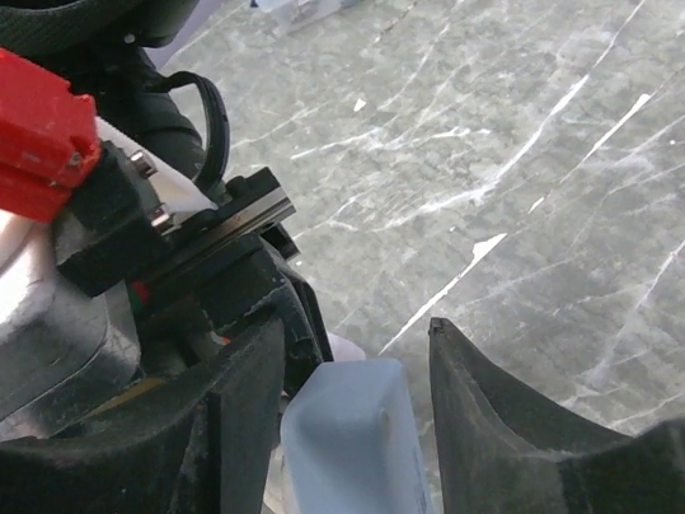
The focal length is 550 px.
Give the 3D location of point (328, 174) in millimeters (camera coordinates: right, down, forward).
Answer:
(-10, -61, 415)

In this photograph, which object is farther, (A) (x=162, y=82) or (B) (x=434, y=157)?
(B) (x=434, y=157)

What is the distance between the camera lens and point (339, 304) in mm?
355

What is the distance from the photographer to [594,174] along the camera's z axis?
29.4 cm

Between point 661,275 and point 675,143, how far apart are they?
76mm

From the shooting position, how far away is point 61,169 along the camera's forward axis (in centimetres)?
8.1

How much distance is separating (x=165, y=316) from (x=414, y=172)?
253 mm

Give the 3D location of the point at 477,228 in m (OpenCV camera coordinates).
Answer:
(0.080, -0.017, 0.321)

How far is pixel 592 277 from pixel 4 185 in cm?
25.8

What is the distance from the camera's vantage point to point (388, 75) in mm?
428

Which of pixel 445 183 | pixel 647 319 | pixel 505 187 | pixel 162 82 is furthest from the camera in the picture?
pixel 445 183

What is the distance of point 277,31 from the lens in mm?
553

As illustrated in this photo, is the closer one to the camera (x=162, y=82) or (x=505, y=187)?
(x=162, y=82)

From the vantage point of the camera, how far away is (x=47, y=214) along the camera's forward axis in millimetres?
84

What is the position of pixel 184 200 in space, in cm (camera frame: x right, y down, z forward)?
(-3.7, -1.3, 13.4)

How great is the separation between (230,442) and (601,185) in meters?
0.261

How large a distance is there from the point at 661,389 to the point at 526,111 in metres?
0.185

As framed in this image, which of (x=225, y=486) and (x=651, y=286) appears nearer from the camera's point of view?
(x=225, y=486)

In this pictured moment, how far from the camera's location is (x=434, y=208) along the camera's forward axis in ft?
1.133

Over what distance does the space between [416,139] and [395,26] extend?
129 millimetres

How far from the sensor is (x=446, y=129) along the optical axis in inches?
14.54

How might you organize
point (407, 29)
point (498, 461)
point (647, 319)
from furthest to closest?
point (407, 29)
point (647, 319)
point (498, 461)

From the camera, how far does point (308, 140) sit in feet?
1.472
